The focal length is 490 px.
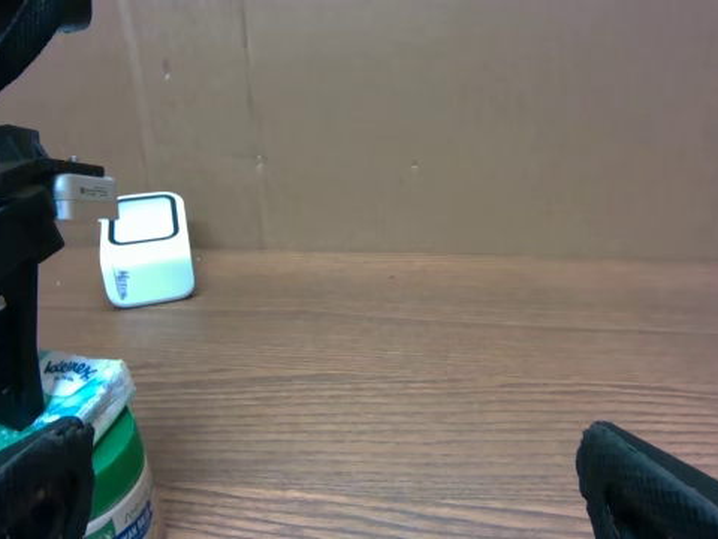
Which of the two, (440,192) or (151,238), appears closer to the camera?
(151,238)

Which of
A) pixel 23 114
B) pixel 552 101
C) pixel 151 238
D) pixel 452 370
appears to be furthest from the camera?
pixel 23 114

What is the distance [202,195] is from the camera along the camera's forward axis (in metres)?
0.628

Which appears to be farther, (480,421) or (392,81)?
(392,81)

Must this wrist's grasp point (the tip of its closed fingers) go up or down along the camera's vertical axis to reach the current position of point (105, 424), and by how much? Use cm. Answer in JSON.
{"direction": "down", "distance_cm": 3.8}

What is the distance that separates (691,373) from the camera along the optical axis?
41.0 cm

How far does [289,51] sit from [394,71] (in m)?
0.120

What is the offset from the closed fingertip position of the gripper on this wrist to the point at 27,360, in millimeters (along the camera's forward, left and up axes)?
(107, 138, -4)

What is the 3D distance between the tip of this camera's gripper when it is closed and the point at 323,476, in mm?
242

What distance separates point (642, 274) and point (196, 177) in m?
0.558

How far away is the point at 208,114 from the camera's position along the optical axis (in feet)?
1.905

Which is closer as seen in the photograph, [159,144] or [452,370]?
[452,370]

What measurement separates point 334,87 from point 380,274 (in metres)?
0.223

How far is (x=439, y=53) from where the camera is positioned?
53.4 cm

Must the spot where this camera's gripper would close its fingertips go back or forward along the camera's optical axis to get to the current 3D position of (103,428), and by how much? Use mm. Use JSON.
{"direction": "forward", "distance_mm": 128}

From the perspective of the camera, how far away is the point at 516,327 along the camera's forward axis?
475 mm

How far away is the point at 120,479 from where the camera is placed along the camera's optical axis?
225mm

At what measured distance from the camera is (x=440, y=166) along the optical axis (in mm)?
589

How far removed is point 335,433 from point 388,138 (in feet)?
1.184

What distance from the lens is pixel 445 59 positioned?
536 millimetres

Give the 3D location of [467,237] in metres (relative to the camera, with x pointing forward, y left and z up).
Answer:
(0.626, -0.139, 0.041)

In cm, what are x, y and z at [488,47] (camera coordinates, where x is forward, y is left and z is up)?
(52.7, -14.0, 24.1)

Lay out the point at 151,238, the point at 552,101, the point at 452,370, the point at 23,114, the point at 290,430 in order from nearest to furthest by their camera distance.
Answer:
the point at 290,430
the point at 452,370
the point at 151,238
the point at 552,101
the point at 23,114

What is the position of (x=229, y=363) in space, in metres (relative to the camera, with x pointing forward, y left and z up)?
(0.424, 0.114, -0.082)

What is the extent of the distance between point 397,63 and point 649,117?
28.9 cm

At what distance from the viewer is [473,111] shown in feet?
1.829

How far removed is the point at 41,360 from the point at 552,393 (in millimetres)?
352
